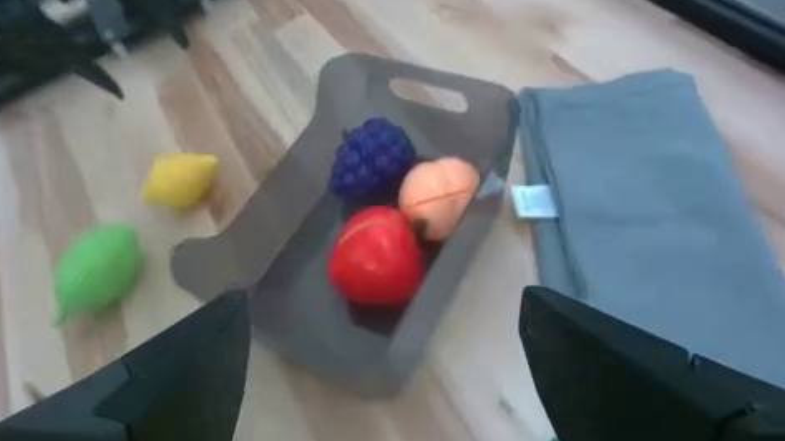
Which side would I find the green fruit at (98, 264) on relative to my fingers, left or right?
Left.

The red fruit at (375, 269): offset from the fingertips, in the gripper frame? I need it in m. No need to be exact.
Right by 0.01m, down by 0.08m and forward by 0.18m.

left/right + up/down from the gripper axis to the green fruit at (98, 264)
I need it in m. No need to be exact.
Left by 0.17m and down by 0.10m.

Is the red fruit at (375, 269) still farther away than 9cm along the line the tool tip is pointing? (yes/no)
Yes.

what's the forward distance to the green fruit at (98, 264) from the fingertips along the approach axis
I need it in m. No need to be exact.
0.23m.

